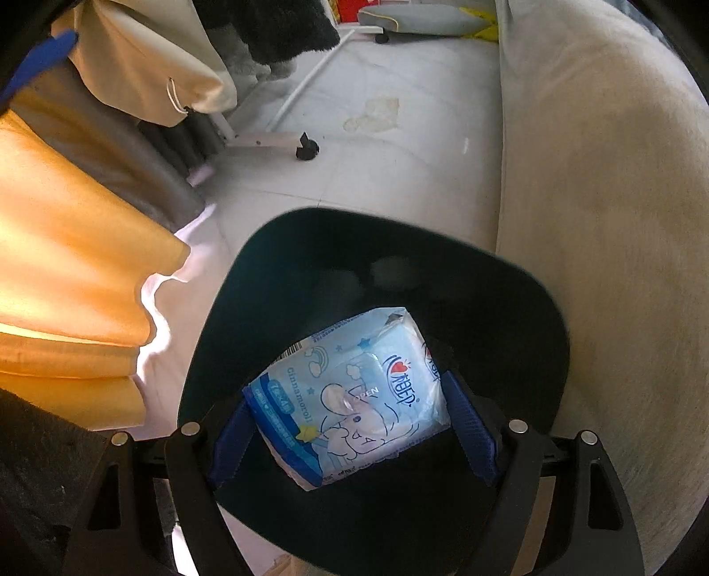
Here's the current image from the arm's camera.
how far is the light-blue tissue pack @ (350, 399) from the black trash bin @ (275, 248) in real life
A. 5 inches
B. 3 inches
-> A
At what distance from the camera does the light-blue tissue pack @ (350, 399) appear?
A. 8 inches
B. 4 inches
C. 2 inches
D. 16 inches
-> B
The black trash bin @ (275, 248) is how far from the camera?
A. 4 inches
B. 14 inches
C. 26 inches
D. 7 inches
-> D
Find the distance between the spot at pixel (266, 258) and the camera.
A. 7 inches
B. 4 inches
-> A
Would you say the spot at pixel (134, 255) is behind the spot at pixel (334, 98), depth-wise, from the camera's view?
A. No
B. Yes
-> A
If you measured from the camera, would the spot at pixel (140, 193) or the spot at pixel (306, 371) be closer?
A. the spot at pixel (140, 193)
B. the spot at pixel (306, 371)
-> B
